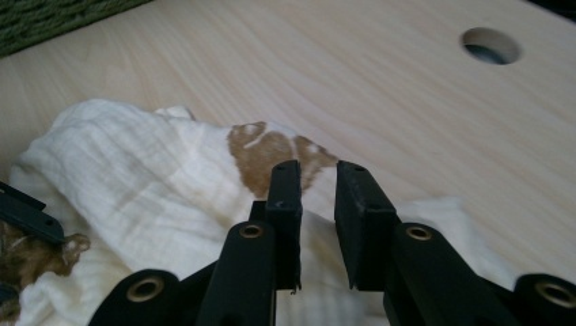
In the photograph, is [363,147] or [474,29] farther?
[474,29]

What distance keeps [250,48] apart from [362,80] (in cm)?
9.9

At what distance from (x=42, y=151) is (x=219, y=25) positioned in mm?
176

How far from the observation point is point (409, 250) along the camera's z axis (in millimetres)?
64

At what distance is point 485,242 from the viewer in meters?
0.166

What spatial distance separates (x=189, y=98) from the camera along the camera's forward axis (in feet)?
0.738

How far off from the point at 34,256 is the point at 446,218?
0.695 ft

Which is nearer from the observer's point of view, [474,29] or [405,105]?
[405,105]

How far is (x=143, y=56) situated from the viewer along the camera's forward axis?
250 millimetres

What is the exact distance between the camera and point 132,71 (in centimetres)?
24.2

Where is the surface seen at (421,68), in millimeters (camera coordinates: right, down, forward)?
(108, -76, 236)

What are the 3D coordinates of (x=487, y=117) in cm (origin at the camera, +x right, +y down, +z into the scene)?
(14.3, -3.3, 21.1)

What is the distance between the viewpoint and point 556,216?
0.173 meters

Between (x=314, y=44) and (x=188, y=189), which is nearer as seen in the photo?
(x=188, y=189)

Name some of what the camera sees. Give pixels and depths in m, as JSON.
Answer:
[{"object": "cloth", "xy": [136, 177], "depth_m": 0.158}]

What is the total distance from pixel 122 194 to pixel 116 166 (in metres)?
0.018

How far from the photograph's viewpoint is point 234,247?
66 mm

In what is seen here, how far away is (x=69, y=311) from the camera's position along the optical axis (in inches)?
5.92
